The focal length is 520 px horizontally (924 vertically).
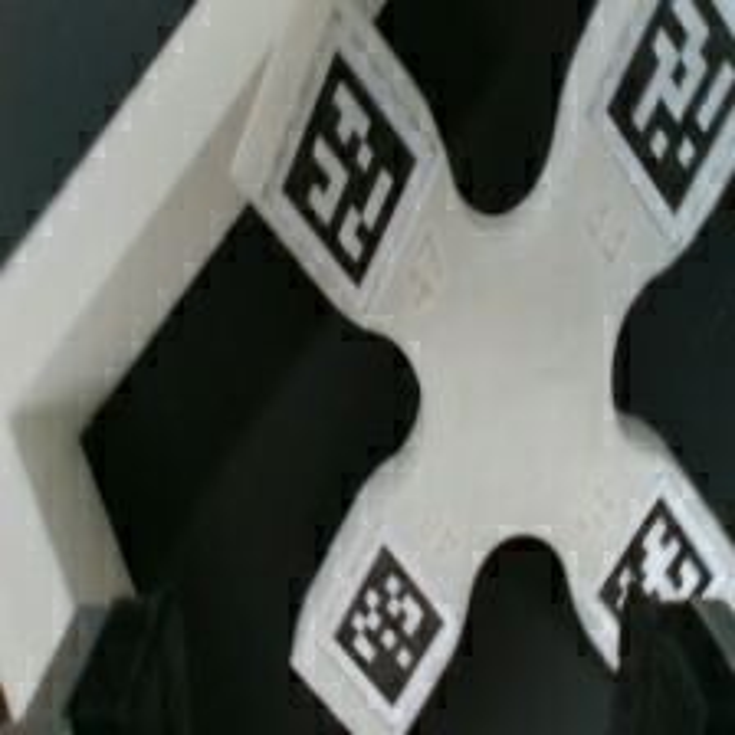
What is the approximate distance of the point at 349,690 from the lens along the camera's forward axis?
131 mm

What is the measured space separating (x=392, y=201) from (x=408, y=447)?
3.5cm

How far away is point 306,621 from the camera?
0.130 m

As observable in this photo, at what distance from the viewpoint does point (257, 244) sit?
160 millimetres

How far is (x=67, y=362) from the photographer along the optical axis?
5.58 inches

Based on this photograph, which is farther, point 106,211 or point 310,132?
point 106,211

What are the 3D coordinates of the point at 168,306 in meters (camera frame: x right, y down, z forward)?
(-0.062, -0.009, 0.158)

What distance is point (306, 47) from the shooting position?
9.9cm

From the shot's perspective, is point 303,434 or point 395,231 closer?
point 395,231

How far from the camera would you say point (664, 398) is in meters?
0.145

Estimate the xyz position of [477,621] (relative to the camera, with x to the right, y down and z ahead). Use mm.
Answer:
(29, 41, 145)

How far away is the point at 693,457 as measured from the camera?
14.3cm

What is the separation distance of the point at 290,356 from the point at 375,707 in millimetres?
62

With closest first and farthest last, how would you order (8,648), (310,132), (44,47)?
(310,132) < (8,648) < (44,47)

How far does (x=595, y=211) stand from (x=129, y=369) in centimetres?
13.3

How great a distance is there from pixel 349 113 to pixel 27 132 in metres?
0.125

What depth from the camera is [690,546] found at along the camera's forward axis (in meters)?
0.120

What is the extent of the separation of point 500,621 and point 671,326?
2.65 inches

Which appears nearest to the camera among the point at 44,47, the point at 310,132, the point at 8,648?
the point at 310,132

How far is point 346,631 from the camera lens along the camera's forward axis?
5.01 inches

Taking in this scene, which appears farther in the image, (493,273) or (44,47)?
(44,47)

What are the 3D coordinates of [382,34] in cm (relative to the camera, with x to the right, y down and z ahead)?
(0.3, -5.7, 16.0)

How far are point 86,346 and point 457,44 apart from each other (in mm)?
118
